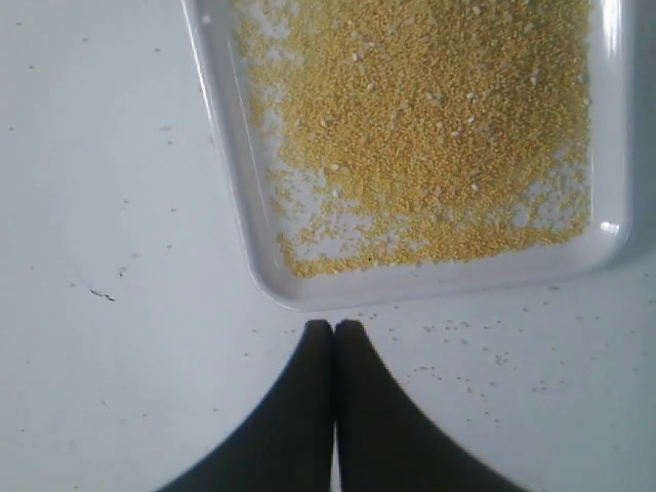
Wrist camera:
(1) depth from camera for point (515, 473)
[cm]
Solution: 30.3 cm
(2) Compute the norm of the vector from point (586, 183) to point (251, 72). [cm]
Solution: 17.4 cm
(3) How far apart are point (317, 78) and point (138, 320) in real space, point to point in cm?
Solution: 16.3 cm
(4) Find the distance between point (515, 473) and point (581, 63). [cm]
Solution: 23.2 cm
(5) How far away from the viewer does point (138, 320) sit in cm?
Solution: 28.1 cm
